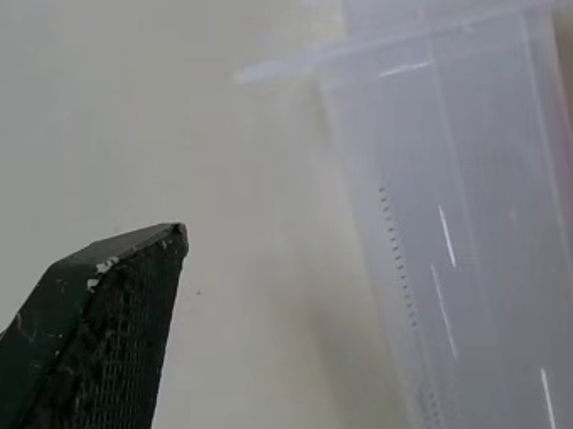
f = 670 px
Tell me the distance between the surface at (128, 315) and the surface at (191, 153). Answer in m. Round it.
=> 0.04m
What depth would a depth sensor at the camera report for the surface at (191, 153) in m? Round it.
=> 0.12m
Based on this photo, what's the distance between the surface at (139, 88) and the surface at (230, 229) in m? Round it.
=> 0.03m
